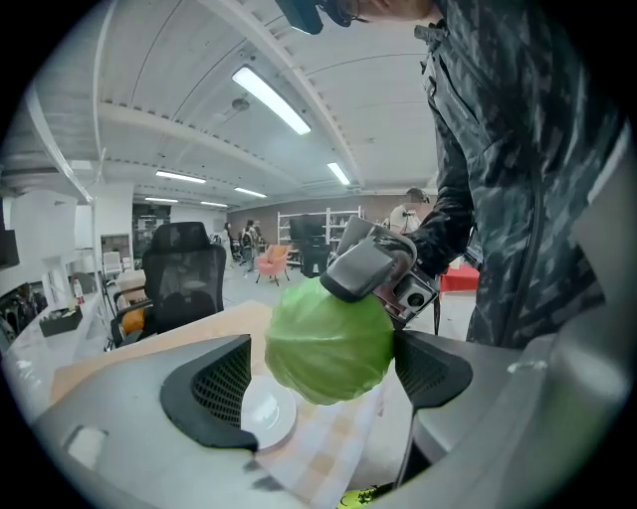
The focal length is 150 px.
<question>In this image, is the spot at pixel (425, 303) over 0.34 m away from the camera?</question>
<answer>No</answer>
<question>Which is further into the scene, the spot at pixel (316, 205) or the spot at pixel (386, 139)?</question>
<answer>The spot at pixel (316, 205)</answer>
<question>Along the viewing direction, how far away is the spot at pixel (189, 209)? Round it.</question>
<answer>4.2 m</answer>
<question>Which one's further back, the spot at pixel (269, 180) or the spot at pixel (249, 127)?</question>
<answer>The spot at pixel (269, 180)</answer>
